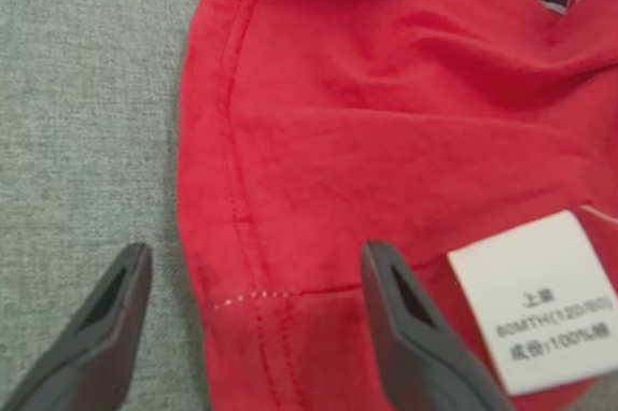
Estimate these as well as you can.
[INFO] the white care label located at <558, 332> - width: 1.0 in
[INFO] distance from camera to the white care label located at <558, 332>: 3.6 in
